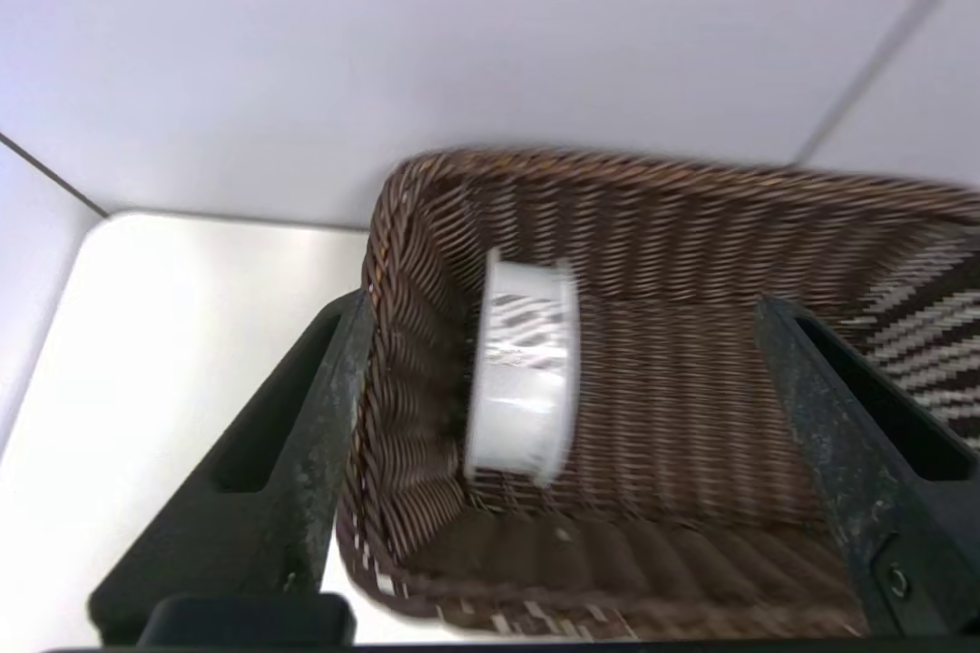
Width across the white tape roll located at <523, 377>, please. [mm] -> Around 43 millimeters
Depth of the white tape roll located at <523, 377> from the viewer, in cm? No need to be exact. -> Around 24 centimeters
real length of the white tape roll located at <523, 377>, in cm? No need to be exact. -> Around 9 centimeters
